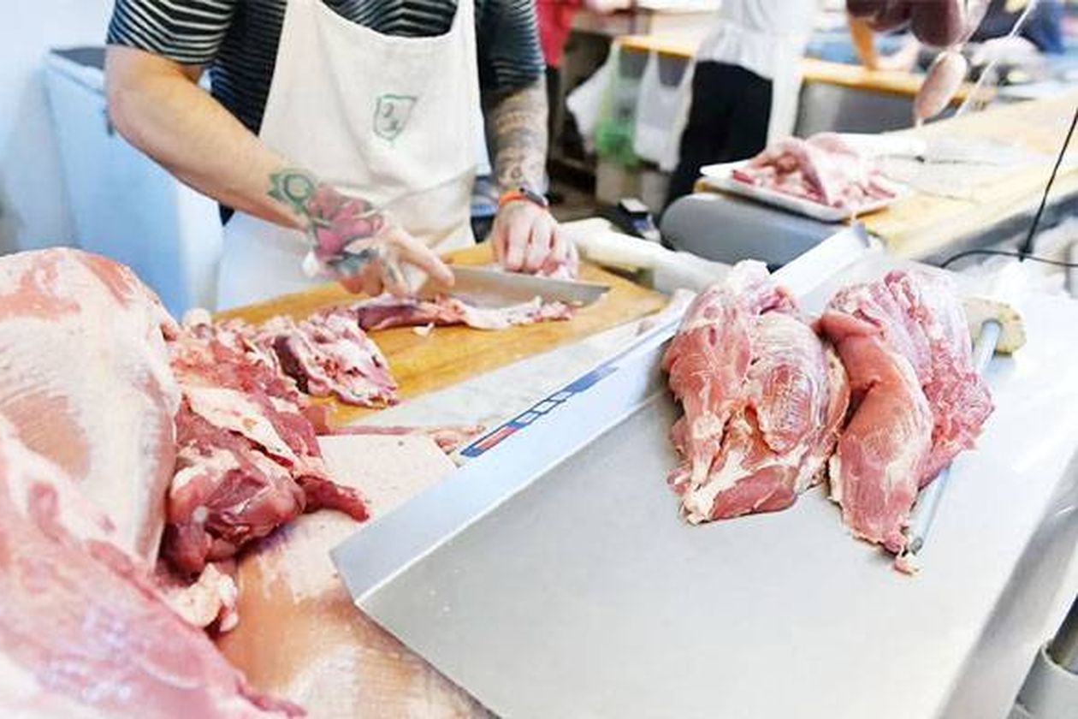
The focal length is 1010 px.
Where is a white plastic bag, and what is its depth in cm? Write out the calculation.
Location: (661, 115)
Edge pixels: (657, 53), (660, 169)
Apparent size = sqrt((660 - 657)**2 + (169 - 53)**2) = 116 px
True size ~ 39.3 cm
Distance = focal length * true size / apparent size = 1010 * 39.3 / 116 = 342.2 cm
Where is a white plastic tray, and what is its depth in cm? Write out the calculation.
Location: (790, 200)
Edge pixels: (700, 172), (905, 195)
Apparent size = sqrt((905 - 700)**2 + (195 - 172)**2) = 206 px
True size ~ 33.0 cm
Distance = focal length * true size / apparent size = 1010 * 33.0 / 206 = 161.8 cm
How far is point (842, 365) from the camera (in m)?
1.036
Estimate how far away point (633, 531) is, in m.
0.904
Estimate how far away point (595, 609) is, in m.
0.833
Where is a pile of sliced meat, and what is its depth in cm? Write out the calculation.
Location: (823, 398)
Edge pixels: (684, 413), (982, 383)
Apparent size = sqrt((982 - 684)**2 + (413 - 383)**2) = 300 px
True size ~ 29.4 cm
Distance = focal length * true size / apparent size = 1010 * 29.4 / 300 = 99.0 cm
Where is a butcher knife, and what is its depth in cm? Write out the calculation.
Location: (512, 288)
Edge pixels: (423, 285), (607, 290)
Apparent size = sqrt((607 - 423)**2 + (290 - 285)**2) = 184 px
True size ~ 25.6 cm
Distance = focal length * true size / apparent size = 1010 * 25.6 / 184 = 140.5 cm
